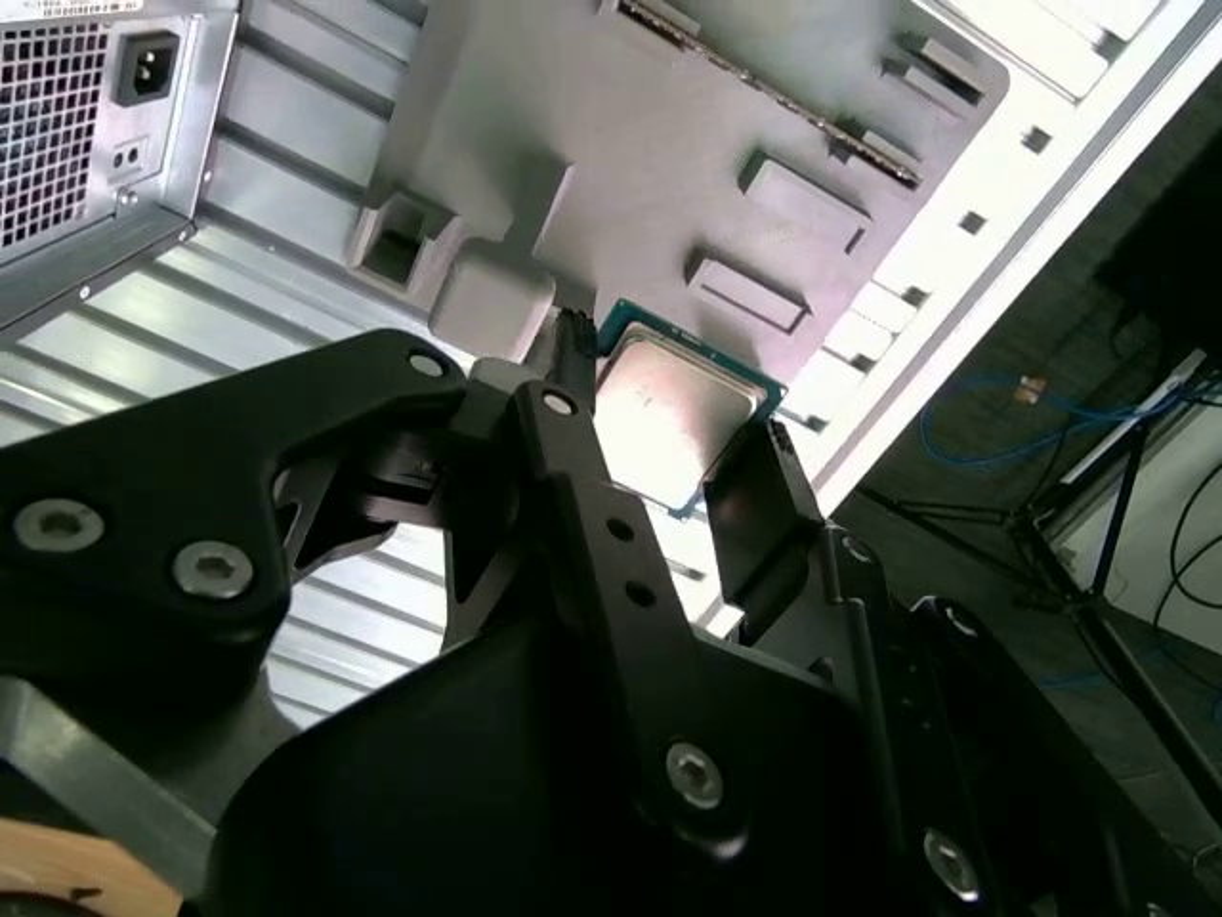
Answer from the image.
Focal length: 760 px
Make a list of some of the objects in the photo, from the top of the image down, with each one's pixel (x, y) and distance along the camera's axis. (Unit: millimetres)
silver metal computer case: [109, 107], 266 mm
blue cable: [1091, 419], 1326 mm
black metal tripod: [1089, 608], 1101 mm

